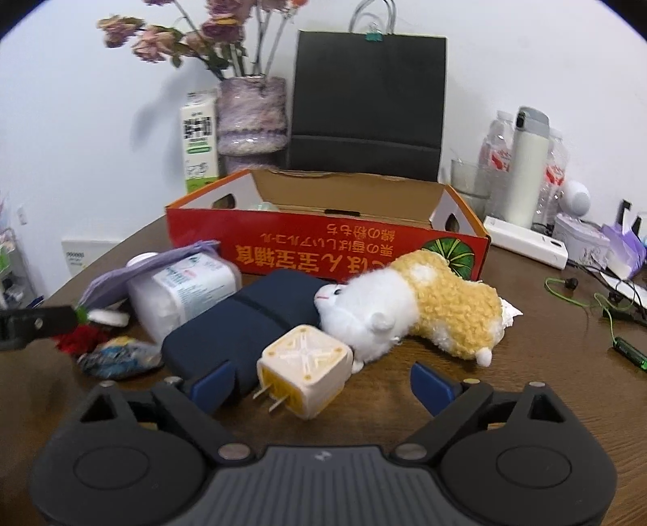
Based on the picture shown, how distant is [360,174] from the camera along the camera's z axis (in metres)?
0.443

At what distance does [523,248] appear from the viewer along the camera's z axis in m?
0.378

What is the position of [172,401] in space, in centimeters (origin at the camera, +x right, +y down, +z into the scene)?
(-4.3, 3.1, 7.3)

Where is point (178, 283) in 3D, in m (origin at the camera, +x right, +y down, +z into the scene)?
(-0.110, -0.006, 0.209)

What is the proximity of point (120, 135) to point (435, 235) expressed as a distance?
844 millimetres

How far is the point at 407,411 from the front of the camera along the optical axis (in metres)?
0.173

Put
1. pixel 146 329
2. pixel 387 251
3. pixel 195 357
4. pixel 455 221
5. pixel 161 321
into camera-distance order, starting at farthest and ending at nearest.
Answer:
1. pixel 455 221
2. pixel 387 251
3. pixel 146 329
4. pixel 161 321
5. pixel 195 357

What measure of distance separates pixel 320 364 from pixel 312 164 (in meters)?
0.411

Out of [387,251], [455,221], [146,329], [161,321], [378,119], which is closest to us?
[161,321]

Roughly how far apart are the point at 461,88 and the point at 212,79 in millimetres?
528

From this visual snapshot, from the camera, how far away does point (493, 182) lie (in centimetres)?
47.7

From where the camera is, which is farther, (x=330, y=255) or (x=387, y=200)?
(x=387, y=200)

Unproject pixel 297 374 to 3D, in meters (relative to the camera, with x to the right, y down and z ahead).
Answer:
(-0.015, 0.044, 0.156)

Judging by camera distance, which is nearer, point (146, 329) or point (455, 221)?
point (146, 329)

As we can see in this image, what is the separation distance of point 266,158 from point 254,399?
0.454 meters

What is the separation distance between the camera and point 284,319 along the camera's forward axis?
20.5 centimetres

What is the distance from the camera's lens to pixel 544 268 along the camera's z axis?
35.7 centimetres

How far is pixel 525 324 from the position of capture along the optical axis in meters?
0.248

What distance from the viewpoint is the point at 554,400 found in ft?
0.222

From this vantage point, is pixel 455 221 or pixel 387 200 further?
pixel 387 200

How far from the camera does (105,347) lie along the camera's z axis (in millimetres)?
177

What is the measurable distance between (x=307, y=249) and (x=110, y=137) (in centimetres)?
78.9

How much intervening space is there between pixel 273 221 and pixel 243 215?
0.098 feet
